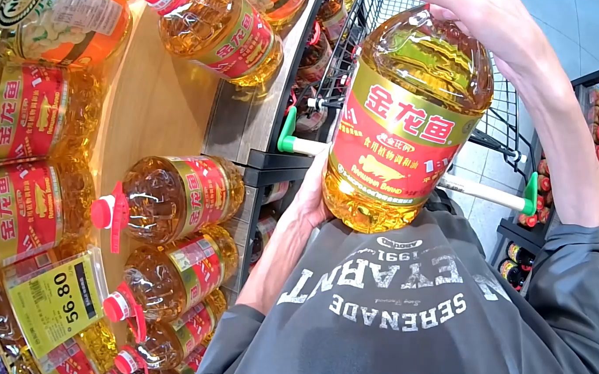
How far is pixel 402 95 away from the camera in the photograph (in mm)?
226

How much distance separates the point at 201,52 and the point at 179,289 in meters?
0.409

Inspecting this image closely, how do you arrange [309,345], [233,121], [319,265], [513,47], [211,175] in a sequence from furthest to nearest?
[233,121], [211,175], [319,265], [309,345], [513,47]

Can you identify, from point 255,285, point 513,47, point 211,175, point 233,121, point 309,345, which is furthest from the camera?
point 233,121

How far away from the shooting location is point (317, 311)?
22.0cm

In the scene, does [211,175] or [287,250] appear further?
[211,175]

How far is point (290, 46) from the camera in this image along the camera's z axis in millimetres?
579

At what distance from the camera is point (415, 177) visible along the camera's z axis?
0.275m

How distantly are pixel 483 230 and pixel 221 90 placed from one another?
1.397 m

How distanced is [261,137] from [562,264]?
1.943 ft

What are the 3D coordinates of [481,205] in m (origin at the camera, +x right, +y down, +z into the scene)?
(0.978, 0.077, 1.219)

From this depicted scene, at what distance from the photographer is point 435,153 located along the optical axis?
25.0 cm

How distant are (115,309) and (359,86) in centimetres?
47.1

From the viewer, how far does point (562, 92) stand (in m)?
0.104

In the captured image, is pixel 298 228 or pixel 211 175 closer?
pixel 298 228

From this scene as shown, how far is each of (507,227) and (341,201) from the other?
1262 mm

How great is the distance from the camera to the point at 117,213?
291mm

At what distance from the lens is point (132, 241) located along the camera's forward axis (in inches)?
18.66

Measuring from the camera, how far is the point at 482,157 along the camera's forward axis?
46.71 inches

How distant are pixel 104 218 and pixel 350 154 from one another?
0.344m

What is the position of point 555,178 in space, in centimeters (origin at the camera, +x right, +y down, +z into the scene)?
(24.5, -2.0, 17.3)

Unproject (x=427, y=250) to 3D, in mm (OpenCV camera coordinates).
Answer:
(147, 71, 279)

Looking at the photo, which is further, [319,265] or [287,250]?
[287,250]
